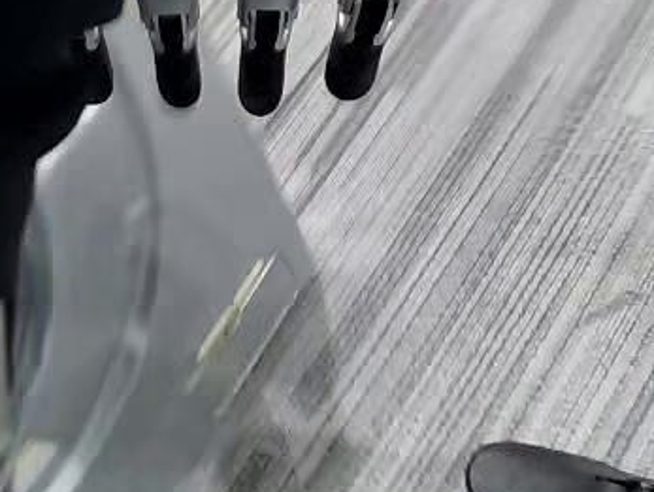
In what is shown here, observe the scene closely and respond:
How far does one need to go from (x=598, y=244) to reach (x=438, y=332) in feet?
0.516

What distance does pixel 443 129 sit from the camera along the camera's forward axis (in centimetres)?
64.1

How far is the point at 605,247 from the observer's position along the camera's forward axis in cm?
57.8

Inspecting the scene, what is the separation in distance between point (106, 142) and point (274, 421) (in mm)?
357

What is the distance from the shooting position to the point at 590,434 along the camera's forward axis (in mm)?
523

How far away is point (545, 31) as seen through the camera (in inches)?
26.53

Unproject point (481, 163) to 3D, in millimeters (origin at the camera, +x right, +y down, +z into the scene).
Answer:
(145, -81, 621)

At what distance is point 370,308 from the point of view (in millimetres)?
573

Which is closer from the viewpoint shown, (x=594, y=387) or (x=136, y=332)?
(x=136, y=332)

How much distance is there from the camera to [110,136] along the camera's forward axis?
0.834 ft

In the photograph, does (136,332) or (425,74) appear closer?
(136,332)

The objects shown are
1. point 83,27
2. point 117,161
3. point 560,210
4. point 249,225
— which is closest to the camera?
point 83,27

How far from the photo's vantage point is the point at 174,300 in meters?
0.346

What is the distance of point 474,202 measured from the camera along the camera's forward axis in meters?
0.606

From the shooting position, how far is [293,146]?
25.89 inches

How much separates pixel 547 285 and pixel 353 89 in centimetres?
44.1

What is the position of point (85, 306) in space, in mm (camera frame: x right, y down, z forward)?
(-121, 31, 284)

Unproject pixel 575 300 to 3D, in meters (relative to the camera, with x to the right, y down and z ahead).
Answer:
(0.206, 0.046, 0.563)

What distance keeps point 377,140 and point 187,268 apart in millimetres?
351

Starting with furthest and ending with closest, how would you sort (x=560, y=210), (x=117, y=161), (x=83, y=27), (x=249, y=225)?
(x=560, y=210)
(x=249, y=225)
(x=117, y=161)
(x=83, y=27)

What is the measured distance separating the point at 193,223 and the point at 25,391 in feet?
0.420

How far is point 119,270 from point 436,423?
1.115ft

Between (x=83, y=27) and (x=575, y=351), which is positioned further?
(x=575, y=351)
